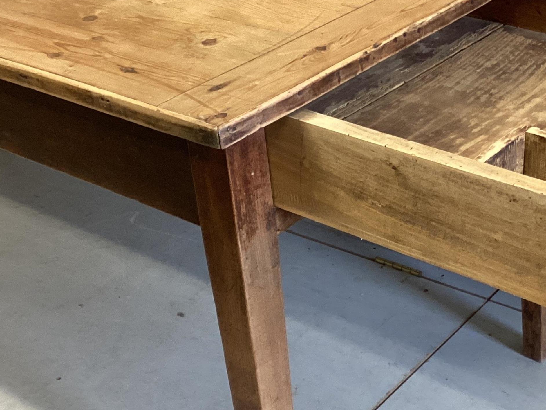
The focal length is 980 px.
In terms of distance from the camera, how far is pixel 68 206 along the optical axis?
7.86 feet

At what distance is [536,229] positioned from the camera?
825 mm

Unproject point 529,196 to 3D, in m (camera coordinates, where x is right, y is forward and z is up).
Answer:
(0.22, 0.82, 0.01)

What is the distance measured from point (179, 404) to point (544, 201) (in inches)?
42.0

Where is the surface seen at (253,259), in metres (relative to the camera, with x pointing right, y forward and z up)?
(-0.02, 1.04, -0.06)

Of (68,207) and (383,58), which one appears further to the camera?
(68,207)

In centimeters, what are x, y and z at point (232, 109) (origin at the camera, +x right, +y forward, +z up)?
(-4, 91, 9)

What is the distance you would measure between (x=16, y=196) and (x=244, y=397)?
1.47m

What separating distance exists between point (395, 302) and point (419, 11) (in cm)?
94

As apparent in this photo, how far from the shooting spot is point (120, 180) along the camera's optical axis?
3.71 feet

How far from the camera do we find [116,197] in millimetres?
2410

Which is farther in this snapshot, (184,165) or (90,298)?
(90,298)

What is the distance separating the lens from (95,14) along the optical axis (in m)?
1.16

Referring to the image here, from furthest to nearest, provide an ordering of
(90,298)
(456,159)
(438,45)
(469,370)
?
(90,298) → (469,370) → (438,45) → (456,159)

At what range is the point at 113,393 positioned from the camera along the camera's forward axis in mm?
1781

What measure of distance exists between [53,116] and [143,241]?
108 cm

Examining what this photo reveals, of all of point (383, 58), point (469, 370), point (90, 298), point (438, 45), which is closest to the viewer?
point (383, 58)

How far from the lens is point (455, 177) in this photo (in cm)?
87

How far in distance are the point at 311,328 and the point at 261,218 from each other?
89cm

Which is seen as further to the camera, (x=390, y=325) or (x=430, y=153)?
(x=390, y=325)

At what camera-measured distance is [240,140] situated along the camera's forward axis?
95 cm

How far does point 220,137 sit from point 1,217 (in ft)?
5.28

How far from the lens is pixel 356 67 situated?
99 centimetres
